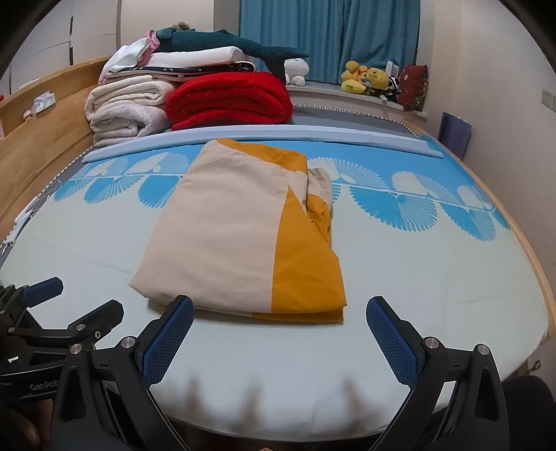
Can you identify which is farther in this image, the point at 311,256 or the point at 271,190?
the point at 271,190

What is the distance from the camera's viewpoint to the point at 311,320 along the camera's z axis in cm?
26.8

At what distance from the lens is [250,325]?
0.26 meters

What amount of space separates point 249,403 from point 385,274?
0.938 feet

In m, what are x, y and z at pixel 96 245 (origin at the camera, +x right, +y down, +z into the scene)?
(-0.408, 0.022, 0.354)

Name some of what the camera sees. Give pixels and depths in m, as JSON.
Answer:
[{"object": "bed", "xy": [434, 271], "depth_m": 0.330}, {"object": "rolled red blanket", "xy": [228, 99], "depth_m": 0.735}]

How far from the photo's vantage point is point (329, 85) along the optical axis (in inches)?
53.31

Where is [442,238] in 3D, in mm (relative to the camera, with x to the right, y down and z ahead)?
(383, 6, 395)

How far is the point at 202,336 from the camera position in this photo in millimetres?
248

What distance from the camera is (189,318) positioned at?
11.0 cm

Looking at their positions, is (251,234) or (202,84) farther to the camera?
(202,84)

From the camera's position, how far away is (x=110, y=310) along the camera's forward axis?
4.17 inches

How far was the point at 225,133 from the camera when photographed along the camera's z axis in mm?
749

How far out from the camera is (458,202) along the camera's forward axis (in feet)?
1.67

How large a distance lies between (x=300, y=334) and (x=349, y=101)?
4.469ft

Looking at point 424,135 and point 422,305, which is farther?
point 424,135

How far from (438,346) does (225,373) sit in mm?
234

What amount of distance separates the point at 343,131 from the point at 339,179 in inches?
16.81
